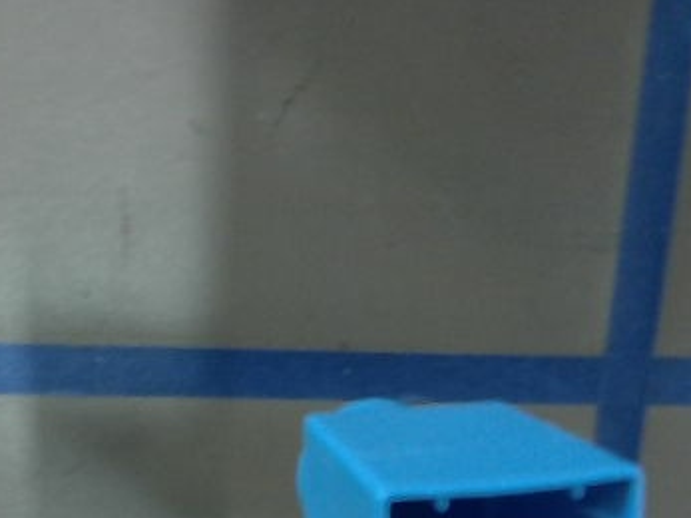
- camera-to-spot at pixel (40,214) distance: 6.8 in
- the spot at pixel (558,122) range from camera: 7.2 in
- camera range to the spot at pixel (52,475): 7.0 in
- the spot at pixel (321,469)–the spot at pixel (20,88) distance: 3.6 in
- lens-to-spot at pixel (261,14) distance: 6.8 in
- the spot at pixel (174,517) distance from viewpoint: 7.2 in
